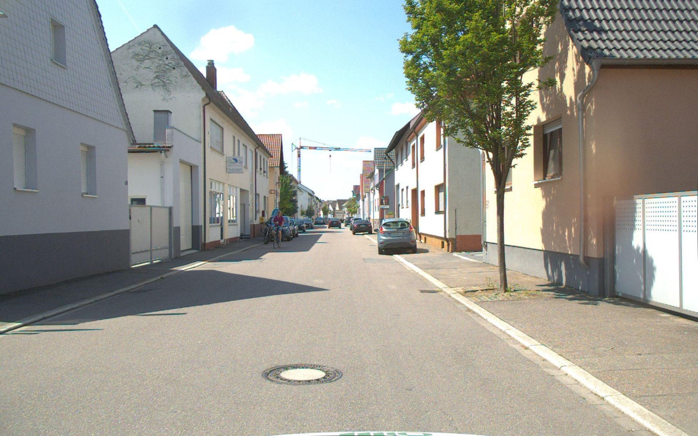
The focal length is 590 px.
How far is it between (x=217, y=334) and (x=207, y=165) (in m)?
21.8

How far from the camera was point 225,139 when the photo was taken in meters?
33.6

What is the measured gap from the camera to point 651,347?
6.70m

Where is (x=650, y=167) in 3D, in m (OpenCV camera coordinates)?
(5.49, -0.83, 10.88)

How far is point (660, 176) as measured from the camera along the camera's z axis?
10.9 meters

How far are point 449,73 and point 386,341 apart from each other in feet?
20.3

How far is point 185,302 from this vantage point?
1092cm

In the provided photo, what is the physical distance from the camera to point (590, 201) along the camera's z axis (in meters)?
11.2

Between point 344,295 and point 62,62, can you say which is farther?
point 62,62

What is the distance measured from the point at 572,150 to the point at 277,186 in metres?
54.1

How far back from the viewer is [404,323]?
868cm

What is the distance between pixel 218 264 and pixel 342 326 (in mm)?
12762

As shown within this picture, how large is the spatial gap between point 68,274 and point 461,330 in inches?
401

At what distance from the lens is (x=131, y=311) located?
988cm

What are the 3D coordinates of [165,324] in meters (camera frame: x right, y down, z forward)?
(-2.80, 1.55, 8.68)

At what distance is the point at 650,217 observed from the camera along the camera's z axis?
31.0ft

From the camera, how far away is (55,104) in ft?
44.4

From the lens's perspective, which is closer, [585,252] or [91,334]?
[91,334]

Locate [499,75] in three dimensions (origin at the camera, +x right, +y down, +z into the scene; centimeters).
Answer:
(256, -235, 1037)

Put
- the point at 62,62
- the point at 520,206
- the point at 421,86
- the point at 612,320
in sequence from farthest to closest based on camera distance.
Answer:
1. the point at 520,206
2. the point at 62,62
3. the point at 421,86
4. the point at 612,320

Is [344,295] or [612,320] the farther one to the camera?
[344,295]

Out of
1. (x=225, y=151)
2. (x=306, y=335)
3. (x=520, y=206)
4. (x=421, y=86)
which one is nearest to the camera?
(x=306, y=335)

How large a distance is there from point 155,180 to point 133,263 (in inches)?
191
